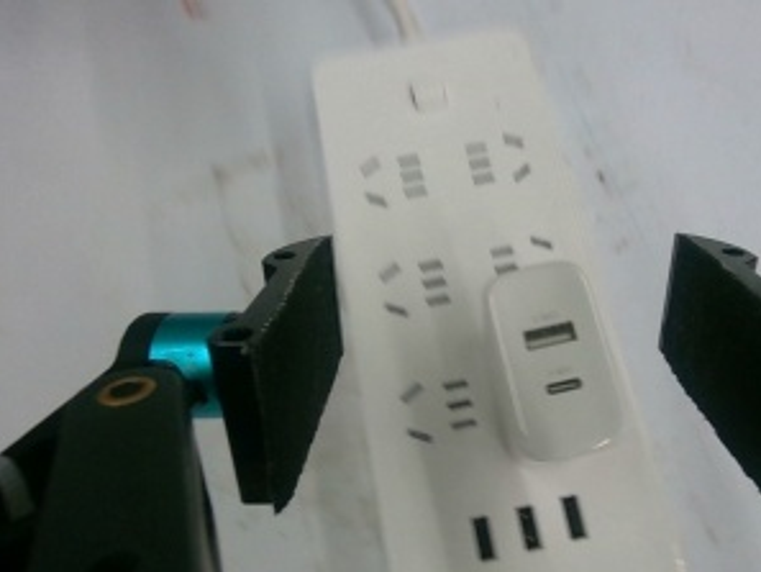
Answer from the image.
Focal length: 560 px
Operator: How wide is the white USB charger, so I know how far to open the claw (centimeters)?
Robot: Around 3.5 cm
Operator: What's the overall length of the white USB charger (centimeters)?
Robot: Around 6.3 cm
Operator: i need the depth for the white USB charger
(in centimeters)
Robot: Around 17.6 cm
